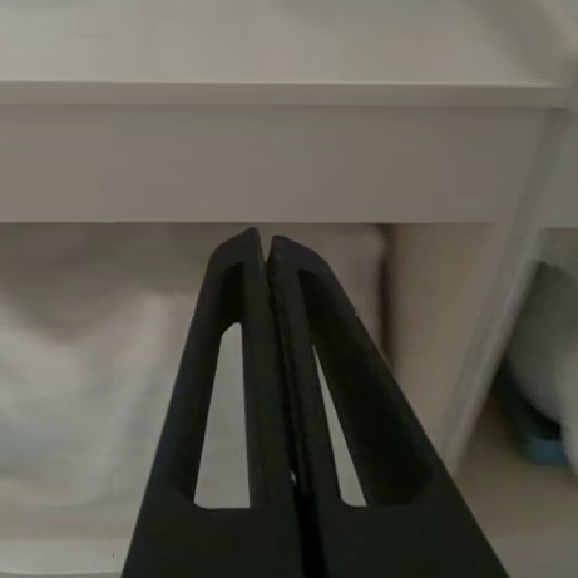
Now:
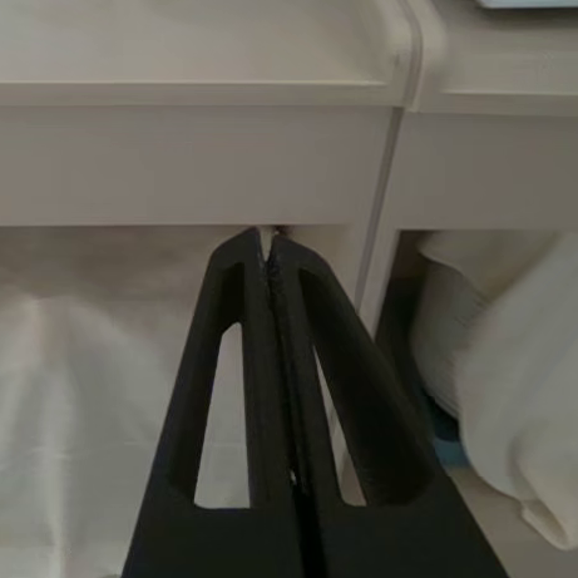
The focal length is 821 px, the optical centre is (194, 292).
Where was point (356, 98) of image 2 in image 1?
[524, 100]
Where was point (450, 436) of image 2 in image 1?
[551, 436]
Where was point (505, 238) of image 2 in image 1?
out of view
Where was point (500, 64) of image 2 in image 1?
out of view
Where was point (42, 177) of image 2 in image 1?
[209, 175]
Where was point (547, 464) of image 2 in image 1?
out of view
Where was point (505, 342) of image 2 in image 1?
out of view
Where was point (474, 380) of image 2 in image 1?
out of view
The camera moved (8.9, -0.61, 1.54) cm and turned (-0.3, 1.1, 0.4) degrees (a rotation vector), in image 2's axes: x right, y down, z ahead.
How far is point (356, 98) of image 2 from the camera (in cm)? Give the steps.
Match in image 1: (524, 100)
Lens distortion: small
Without the rotation = (524, 100) rotated by (0.3, -1.1, -0.4) degrees = (505, 95)
Disparity in x = 505 - 356 = 149 px
Pixels from centre = 505 - 194 = 311 px
Depth = (focal length * move right - pixels from centre * move ahead) / disparity = (821 * 8.9 - 311 * 1.54) / 149 = (7306.9 - 478.94) / 149 = 6827.96 / 149 = 45.8 cm
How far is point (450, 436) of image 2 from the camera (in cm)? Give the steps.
Match in image 1: (551, 436)
Lens distortion: small
Without the rotation = (551, 436) rotated by (0.3, -1.1, -0.4) degrees = (533, 428)
Disparity in x = 533 - 450 = 83 px
Pixels from centre = 533 - 194 = 339 px
Depth = (focal length * move right - pixels from centre * move ahead) / disparity = (821 * 8.9 - 339 * 1.54) / 83 = (7306.9 - 522.06) / 83 = 6784.84 / 83 = 81.7 cm
